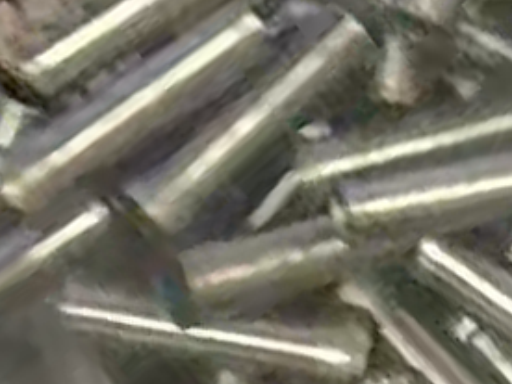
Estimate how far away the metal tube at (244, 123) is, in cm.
90.5
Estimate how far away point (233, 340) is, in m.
0.865
